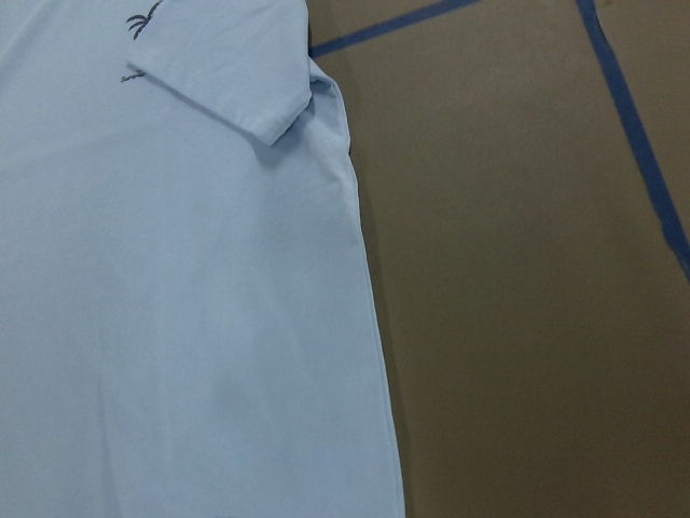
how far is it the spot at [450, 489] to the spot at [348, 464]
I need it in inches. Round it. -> 2
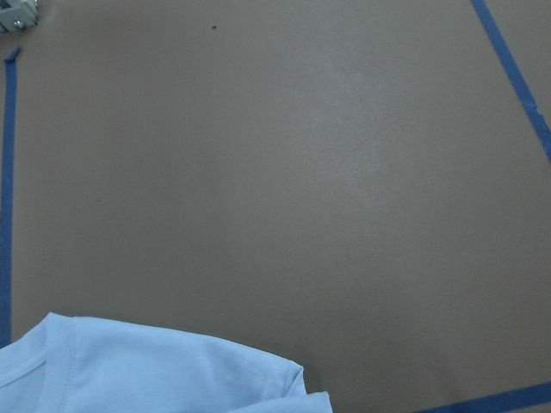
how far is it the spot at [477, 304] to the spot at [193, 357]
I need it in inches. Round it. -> 7
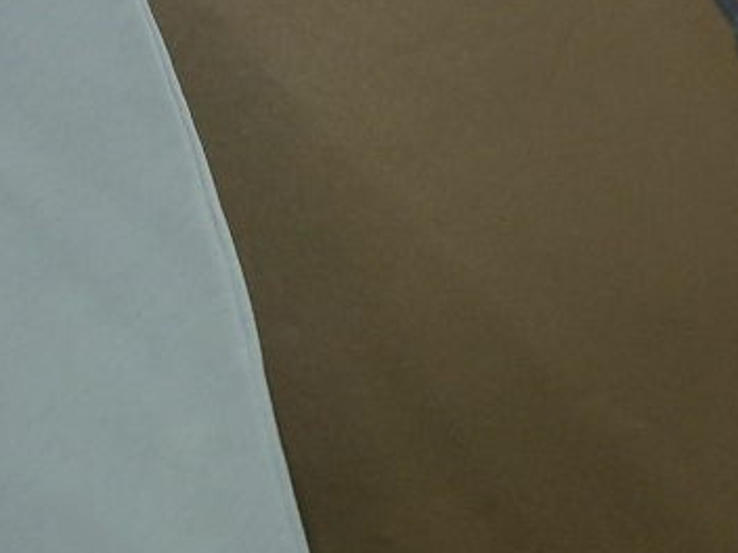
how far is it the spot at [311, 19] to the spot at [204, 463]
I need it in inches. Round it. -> 6
